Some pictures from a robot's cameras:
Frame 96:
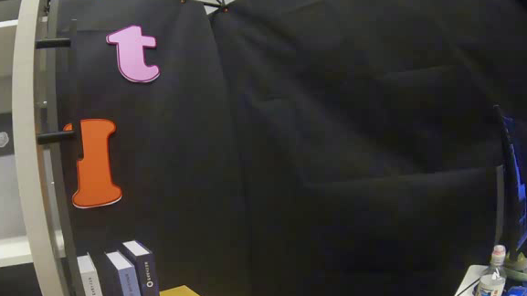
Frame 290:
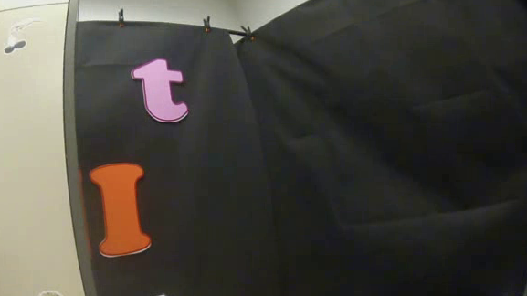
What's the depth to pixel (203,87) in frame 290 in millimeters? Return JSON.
{"answer_mm": 1121}
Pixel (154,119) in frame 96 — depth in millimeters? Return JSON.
{"answer_mm": 970}
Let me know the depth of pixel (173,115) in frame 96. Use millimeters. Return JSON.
{"answer_mm": 1024}
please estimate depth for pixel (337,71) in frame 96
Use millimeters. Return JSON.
{"answer_mm": 968}
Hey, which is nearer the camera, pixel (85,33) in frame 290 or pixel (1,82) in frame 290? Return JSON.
{"answer": "pixel (1,82) in frame 290"}
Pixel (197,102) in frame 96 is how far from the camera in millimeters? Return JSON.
{"answer_mm": 1103}
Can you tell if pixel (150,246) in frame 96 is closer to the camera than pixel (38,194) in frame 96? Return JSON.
{"answer": false}
